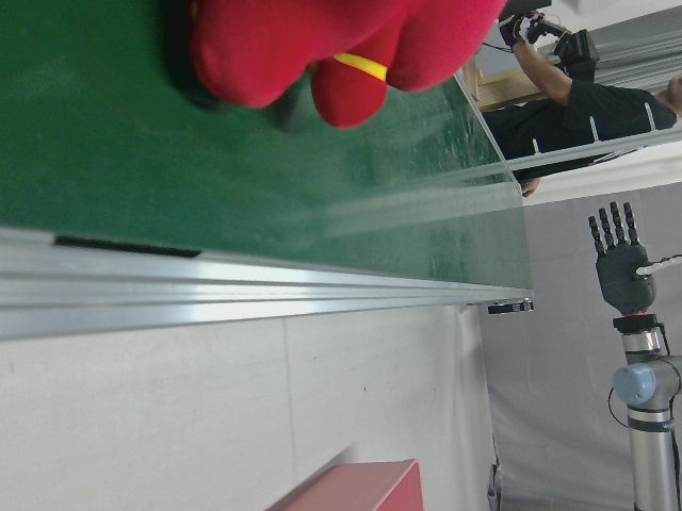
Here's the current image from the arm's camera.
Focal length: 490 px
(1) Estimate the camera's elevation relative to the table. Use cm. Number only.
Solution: 9.6
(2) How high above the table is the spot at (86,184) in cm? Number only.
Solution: 0.0
